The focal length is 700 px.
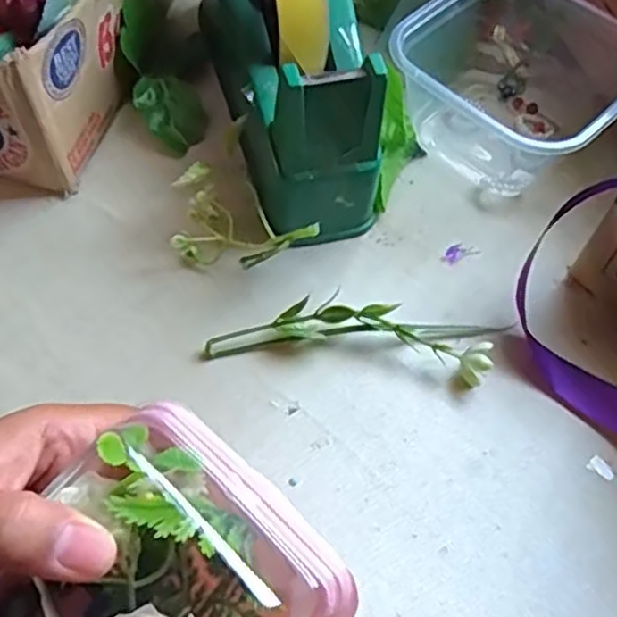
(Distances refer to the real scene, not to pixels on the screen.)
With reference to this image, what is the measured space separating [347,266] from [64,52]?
0.177 meters

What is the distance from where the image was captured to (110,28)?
0.378 m

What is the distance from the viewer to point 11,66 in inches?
12.05

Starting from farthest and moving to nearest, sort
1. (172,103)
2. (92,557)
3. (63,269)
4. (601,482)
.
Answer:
1. (172,103)
2. (63,269)
3. (601,482)
4. (92,557)

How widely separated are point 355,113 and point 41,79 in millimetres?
151

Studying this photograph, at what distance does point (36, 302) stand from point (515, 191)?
266mm

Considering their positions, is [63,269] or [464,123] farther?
[464,123]

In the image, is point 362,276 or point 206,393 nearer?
point 206,393

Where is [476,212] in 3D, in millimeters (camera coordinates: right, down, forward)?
(94, -54, 389)

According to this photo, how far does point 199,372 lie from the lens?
0.335 m

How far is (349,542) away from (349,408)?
59mm

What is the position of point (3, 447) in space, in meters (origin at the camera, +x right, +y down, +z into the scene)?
(-0.097, 0.044, 0.224)

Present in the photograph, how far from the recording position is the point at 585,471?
1.040 feet

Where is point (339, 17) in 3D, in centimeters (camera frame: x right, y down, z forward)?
(1.6, -15.0, 35.3)

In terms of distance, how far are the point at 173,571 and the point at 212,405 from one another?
4.24 inches

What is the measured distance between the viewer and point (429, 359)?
1.118 feet

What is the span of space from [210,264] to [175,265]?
0.019m

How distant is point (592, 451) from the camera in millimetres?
321

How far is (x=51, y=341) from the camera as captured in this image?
0.340 meters

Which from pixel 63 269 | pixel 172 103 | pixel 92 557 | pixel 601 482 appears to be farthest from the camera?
pixel 172 103

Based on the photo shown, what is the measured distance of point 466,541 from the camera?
0.299 m

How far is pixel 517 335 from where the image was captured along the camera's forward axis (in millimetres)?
352

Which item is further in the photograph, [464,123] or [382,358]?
[464,123]
